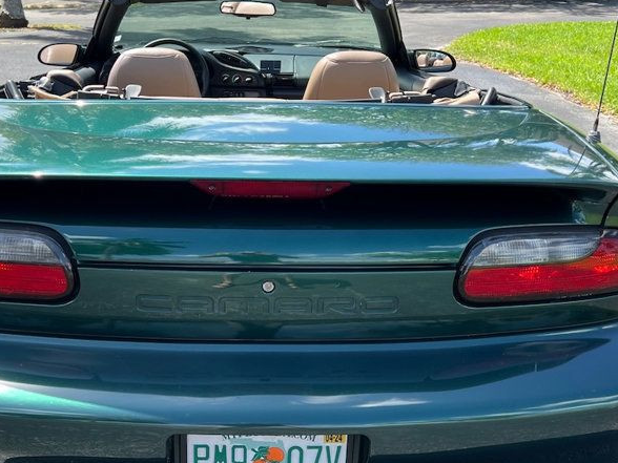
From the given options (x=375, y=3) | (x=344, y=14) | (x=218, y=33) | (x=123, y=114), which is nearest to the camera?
(x=123, y=114)

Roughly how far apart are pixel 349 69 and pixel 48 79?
1.19 m

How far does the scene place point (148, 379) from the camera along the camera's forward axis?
1650mm

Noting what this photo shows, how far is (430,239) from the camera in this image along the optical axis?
1.73 m

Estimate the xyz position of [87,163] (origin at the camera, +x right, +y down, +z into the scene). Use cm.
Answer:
(-49, -15, 173)

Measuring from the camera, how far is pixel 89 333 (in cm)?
170

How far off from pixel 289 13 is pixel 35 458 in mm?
11762

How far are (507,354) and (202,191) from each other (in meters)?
0.75

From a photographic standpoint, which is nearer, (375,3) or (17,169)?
(17,169)

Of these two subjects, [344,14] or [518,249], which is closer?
[518,249]

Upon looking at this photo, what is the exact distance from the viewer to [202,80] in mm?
3751

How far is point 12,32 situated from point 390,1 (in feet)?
48.4

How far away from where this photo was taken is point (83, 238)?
1.67 m

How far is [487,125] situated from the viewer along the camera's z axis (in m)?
2.20

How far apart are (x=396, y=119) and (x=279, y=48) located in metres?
2.35

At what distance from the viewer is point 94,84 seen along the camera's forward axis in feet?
12.1

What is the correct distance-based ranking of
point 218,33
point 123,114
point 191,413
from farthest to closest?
point 218,33
point 123,114
point 191,413

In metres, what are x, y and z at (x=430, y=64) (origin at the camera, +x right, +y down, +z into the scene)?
(0.62, -0.86, 4.17)

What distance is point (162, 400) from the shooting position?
64.2 inches

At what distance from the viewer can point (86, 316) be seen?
1.69 meters

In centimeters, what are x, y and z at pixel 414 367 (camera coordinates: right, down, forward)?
(22, 29, 171)

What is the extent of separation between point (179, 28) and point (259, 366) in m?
12.5

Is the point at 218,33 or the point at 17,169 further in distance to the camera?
the point at 218,33
